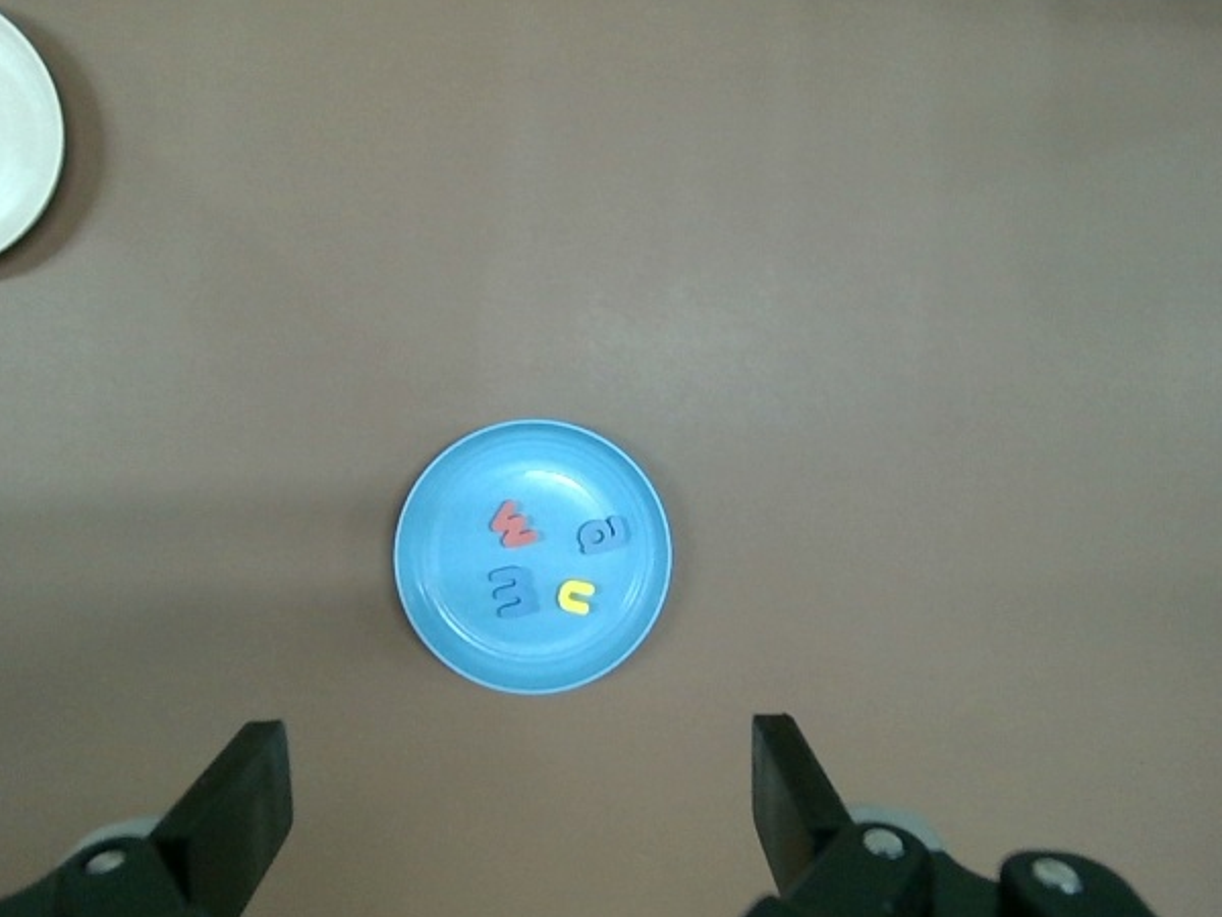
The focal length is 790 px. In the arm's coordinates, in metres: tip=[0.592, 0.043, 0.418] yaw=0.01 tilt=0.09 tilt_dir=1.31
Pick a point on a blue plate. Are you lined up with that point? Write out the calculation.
Blue plate: at (455, 632)
Going straight down, the gripper lands at: (540, 509)
Offset right in the image ≈ -0.063 m
Offset up in the image ≈ -0.088 m
Image right, in the arm's axes = (cos(yaw), sin(yaw)) = (cos(0.01), sin(0.01)) = (1.000, 0.010)
Image up, in the arm's axes = (-sin(yaw), cos(yaw)) = (-0.010, 1.000)
Move = offset right × image right + offset up × image up = -0.063 × (1.000, 0.010) + (-0.088) × (-0.010, 1.000) = (-0.062, -0.089) m
New position = tip + move = (0.592, 0.043) + (-0.062, -0.089) = (0.530, -0.046) m
Length of the move = √((-0.062)² + (-0.089)²) = 0.108 m
Lined up (within 0.02 m)? 0.108 ≥ 0.02, so no
